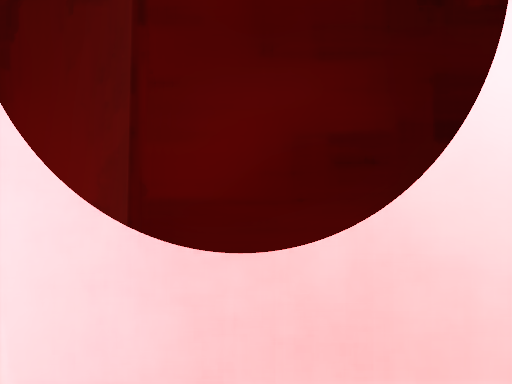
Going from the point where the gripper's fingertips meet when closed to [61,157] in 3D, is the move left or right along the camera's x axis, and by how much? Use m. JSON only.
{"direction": "left", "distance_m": 0.016}

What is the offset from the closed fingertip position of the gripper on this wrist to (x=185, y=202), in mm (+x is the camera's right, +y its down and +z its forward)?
(-11, -10, -92)

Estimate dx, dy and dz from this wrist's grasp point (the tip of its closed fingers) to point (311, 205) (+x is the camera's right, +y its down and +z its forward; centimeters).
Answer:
(0.8, -1.0, -9.1)

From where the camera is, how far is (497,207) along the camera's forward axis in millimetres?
19

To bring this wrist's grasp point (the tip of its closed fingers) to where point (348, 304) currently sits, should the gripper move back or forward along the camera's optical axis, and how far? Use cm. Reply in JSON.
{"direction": "back", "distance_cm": 12.8}

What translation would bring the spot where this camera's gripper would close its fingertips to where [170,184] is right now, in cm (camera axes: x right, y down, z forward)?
(-1.3, -1.3, -9.4)

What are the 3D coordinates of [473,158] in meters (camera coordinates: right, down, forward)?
(0.010, -0.002, 0.018)

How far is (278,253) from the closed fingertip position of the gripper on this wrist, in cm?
13.0

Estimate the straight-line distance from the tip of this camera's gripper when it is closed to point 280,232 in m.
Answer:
0.090

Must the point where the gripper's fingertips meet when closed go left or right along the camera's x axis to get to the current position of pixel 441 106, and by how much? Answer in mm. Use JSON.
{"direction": "right", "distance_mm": 25}

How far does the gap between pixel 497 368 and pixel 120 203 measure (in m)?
0.044

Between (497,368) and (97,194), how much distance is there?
38mm

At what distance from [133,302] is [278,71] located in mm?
38

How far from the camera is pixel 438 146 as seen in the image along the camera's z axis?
0.180 feet

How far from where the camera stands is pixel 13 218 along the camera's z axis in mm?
19

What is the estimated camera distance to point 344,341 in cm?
2.2

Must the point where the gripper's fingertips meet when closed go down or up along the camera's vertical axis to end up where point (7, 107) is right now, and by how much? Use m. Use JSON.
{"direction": "up", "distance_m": 0.017}

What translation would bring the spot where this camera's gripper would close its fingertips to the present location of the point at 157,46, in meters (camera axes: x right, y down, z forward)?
(-0.013, -0.030, -0.101)
